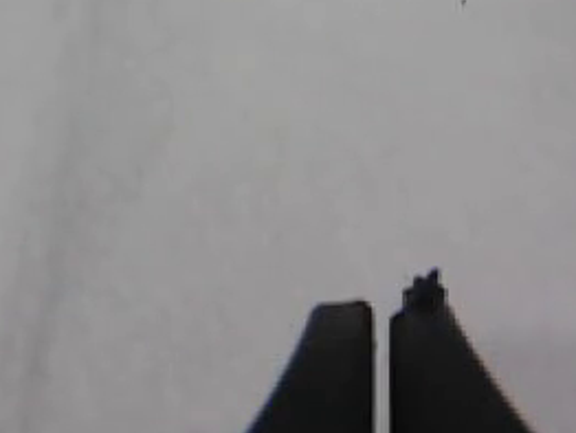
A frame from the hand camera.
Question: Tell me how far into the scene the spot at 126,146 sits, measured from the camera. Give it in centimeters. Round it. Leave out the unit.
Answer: 25

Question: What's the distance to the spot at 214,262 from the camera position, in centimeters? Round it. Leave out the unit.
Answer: 23

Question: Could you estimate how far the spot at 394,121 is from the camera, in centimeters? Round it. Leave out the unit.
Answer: 25

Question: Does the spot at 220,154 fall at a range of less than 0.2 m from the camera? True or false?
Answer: False

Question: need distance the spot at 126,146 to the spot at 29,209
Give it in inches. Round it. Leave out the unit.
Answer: 1

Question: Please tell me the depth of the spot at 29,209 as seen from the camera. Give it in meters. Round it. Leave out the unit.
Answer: 0.24

